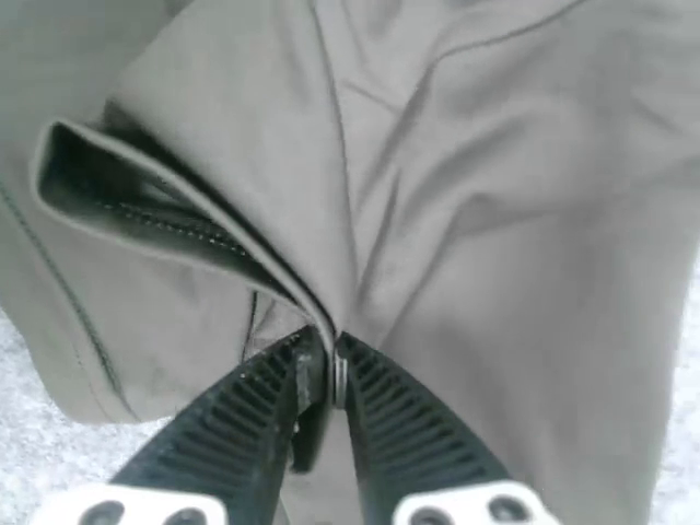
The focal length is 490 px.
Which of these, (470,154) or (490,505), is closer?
(490,505)

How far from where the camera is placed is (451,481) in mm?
81

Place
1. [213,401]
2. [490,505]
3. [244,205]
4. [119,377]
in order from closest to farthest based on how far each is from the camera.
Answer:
[490,505] → [213,401] → [244,205] → [119,377]

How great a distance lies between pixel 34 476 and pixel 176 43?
0.495 ft

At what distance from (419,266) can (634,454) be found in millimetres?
106

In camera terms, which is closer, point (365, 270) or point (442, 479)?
point (442, 479)

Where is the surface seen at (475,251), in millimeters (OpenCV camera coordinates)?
(34, -4, 145)

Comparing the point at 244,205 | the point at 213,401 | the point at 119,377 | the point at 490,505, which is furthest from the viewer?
the point at 119,377

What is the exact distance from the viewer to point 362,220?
138 mm

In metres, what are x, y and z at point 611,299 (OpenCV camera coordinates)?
(0.077, 0.011, 0.152)

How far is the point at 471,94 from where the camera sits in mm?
130

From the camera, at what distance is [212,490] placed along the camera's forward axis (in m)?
0.078

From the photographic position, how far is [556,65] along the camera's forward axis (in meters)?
0.130

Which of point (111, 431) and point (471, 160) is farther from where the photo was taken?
point (111, 431)

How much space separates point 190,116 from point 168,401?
85 mm

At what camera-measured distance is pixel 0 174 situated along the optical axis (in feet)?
0.422

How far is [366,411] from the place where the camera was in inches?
3.92

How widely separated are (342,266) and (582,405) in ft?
0.313

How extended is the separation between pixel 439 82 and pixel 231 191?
60 millimetres

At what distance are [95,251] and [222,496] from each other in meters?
0.087

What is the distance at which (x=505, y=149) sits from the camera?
135mm

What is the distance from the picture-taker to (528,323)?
15.4 centimetres

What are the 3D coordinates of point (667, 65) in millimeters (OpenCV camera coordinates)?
(81, -52, 130)
